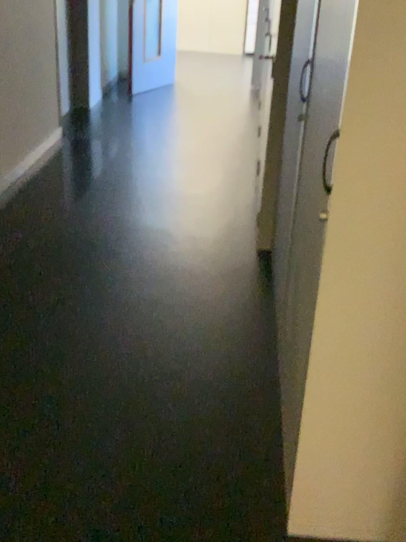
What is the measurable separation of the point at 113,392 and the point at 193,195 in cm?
213

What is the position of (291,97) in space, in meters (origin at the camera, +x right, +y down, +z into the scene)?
(0.39, -0.76, 2.98)

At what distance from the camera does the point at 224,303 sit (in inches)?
124

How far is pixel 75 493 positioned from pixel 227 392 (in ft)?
2.34

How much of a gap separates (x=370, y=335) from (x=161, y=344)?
1.33 metres

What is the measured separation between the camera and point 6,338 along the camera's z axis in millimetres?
2796

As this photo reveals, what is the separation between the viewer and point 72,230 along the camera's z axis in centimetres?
387

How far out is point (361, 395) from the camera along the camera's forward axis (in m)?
1.72

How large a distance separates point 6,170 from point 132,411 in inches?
95.4

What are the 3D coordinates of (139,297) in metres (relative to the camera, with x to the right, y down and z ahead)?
(-0.30, 0.12, 3.18)

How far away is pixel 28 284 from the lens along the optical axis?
3242 millimetres

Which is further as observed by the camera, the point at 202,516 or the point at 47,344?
the point at 47,344

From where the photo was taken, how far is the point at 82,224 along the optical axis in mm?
3943

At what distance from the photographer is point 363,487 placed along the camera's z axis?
1850 millimetres

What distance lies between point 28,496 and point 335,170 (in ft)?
4.36

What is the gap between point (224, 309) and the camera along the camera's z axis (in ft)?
10.2

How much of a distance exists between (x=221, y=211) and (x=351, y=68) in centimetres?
279

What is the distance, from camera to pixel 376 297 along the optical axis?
1585 millimetres

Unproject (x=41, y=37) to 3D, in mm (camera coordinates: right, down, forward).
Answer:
(-1145, -1651, 4816)
